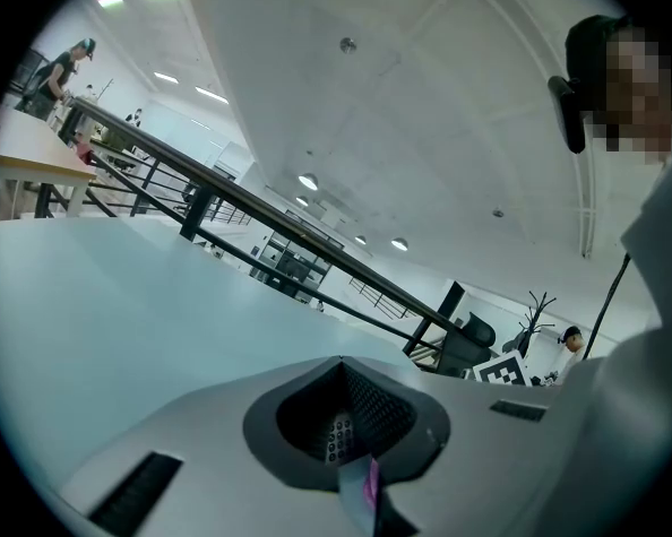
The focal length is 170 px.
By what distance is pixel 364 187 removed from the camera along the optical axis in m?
4.426

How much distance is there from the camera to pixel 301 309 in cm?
63.1

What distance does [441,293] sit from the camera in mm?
4549

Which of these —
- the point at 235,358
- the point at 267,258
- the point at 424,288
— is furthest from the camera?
the point at 267,258

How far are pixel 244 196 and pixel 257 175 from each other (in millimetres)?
5500

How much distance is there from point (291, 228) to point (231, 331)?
1.593ft

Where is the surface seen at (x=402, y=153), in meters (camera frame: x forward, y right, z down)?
(2.869, 1.303, -2.321)

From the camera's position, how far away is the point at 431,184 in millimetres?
3125

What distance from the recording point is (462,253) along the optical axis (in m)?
3.930

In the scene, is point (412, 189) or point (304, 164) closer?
point (412, 189)

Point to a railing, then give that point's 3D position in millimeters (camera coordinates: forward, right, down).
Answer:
[266,215], at (656, -286, -217)

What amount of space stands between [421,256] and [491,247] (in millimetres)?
2261

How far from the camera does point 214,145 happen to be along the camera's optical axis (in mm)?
3519

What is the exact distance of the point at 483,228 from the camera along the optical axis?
313.8cm

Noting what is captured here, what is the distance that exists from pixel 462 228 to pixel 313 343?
15.259 feet

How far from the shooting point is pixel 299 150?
406.0 cm

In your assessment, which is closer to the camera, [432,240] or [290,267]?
[432,240]

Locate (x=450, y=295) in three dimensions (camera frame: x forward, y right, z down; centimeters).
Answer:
(466.3, 359.0, 86.7)
